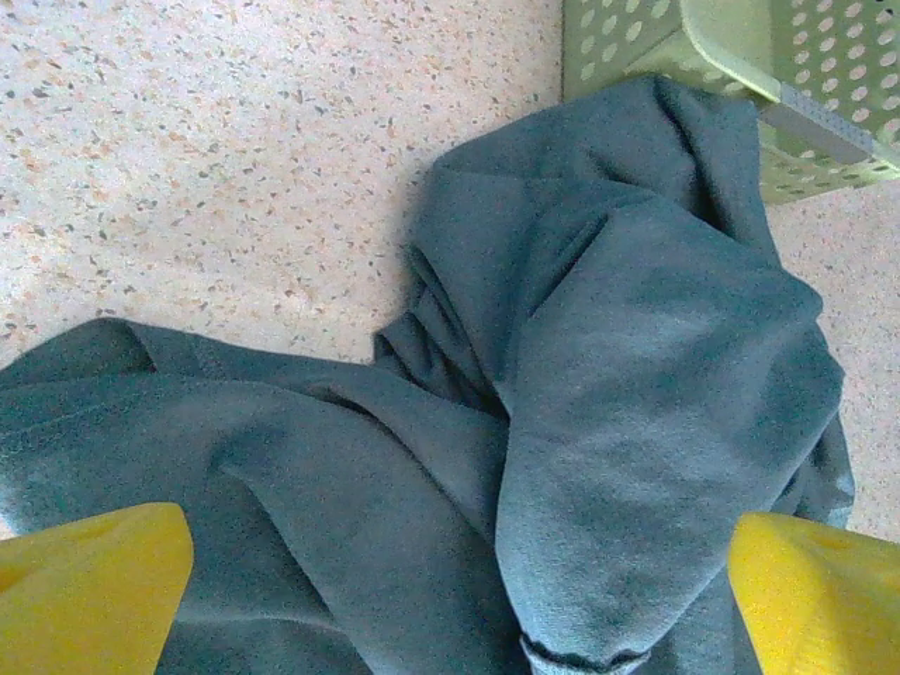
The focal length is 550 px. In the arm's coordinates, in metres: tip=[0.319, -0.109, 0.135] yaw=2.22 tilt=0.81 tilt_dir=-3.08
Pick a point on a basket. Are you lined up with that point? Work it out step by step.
Basket: at (813, 62)
Going straight down, the gripper lands at: (316, 491)
Offset right in the picture ≈ 0.325 m
Offset up in the picture ≈ 0.267 m
Picture right, in the arm's axes = (cos(yaw), sin(yaw)) = (cos(2.22), sin(2.22)) = (-0.605, 0.797)
Picture up, in the arm's axes = (-sin(yaw), cos(yaw)) = (-0.797, -0.605)
Move = offset right * picture right + offset up * picture up = 0.325 * (-0.605, 0.797) + 0.267 * (-0.797, -0.605) = (-0.409, 0.097) m
Goal = tip + move = (0.319, -0.109) + (-0.409, 0.097) = (-0.090, -0.012) m
Distance to move = sqrt((-0.409)^2 + 0.097^2) = 0.420 m
Lined up (within 0.02 m)? 0.420 >= 0.02, so no
